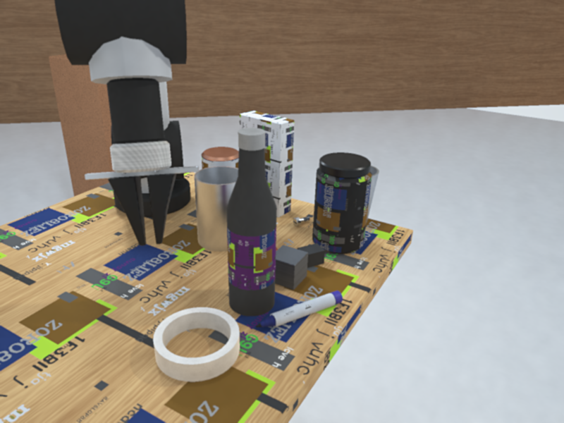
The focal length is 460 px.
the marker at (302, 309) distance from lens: 57.9 centimetres
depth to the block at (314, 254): 68.7 centimetres
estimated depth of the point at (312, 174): 295.5 centimetres
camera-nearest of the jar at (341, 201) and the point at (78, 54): The point at (78, 54)
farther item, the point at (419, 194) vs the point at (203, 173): The point at (419, 194)
